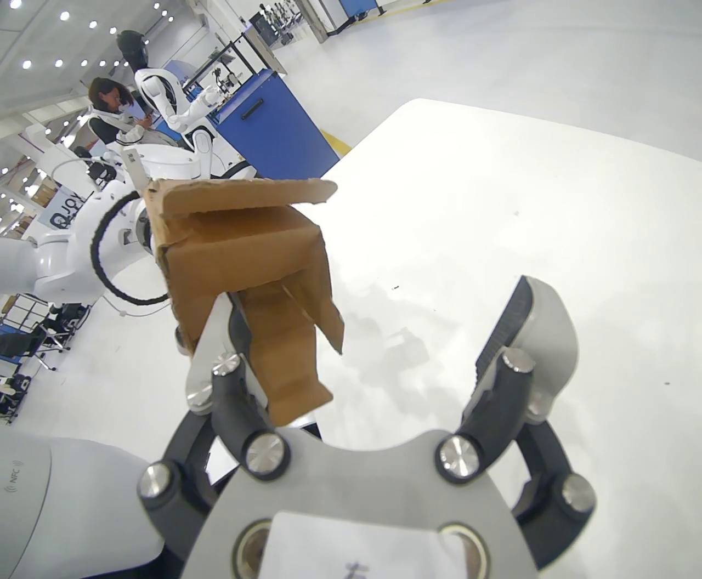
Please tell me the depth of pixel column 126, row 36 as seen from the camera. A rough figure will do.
69 inches.
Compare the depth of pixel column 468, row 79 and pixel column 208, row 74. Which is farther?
Pixel column 208, row 74.
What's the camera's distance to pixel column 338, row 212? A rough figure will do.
24 inches.
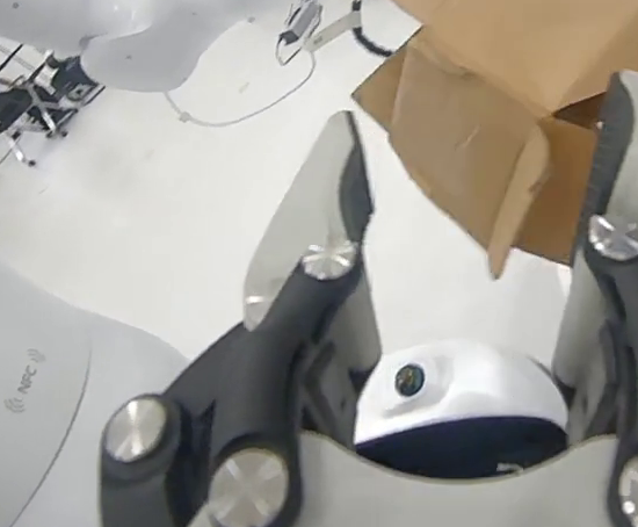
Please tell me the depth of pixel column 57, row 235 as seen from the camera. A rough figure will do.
157 inches.
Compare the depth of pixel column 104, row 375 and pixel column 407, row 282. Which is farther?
Pixel column 407, row 282.
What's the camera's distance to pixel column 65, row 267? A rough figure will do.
141 inches.
